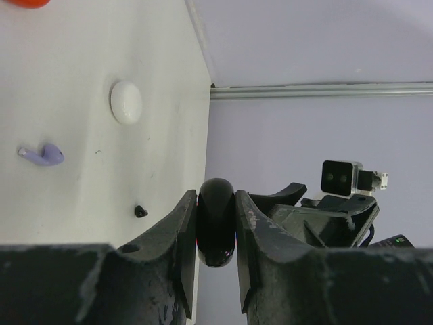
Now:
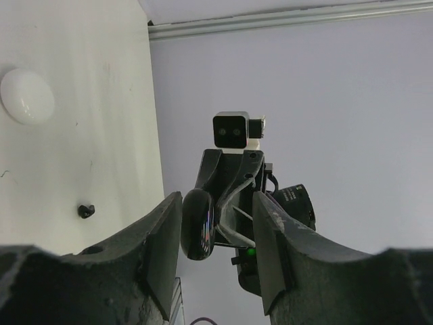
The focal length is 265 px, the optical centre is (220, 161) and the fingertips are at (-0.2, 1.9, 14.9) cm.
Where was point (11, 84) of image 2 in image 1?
[120, 90]
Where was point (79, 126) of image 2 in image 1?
[150, 142]
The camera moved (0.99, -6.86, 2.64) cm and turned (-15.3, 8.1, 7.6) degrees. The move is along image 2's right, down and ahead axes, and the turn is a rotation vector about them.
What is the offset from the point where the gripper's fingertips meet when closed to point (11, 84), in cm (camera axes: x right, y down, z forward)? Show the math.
In image 1: (120, 90)
Lens distortion: small
Without the rotation = (120, 90) rotated by (15.3, -8.1, -7.6) degrees = (44, 18)
Shift in y = 18 - 84 = -66 px
Pixels from centre = 18 - 161 = -143 px
Depth = (focal length * move down - pixels from centre * move ahead) / shift = (265 * (-6.86) - (-143) * 2.64) / (-66) = (-1817.9 - (-377.52)) / (-66) = -1440.38 / (-66) = 21.8 cm
Right of the camera: about -17.5 cm
Down from the camera: about -6.4 cm
Offset = (right, down, depth) - fingertips = (-17.5, -6.4, 21.8) - (-0.2, 1.9, 14.9) = (-17.3, -8.3, 6.9) cm
Between the fingers? no
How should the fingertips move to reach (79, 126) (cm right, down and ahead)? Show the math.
In image 1: (150, 142)
Lens distortion: small
Without the rotation = (150, 142) rotated by (15.3, -8.1, -7.6) degrees = (96, 78)
Shift in y = 78 - 126 = -48 px
Pixels from centre = 78 - 161 = -83 px
Depth = (focal length * move down - pixels from centre * move ahead) / shift = (265 * (-6.86) - (-83) * 2.64) / (-48) = (-1817.9 - (-219.12)) / (-48) = -1598.78 / (-48) = 33.3 cm
Right of the camera: about -17.9 cm
Down from the camera: about -4.4 cm
Offset = (right, down, depth) - fingertips = (-17.9, -4.4, 33.3) - (-0.2, 1.9, 14.9) = (-17.7, -6.3, 18.4) cm
Between the fingers? no
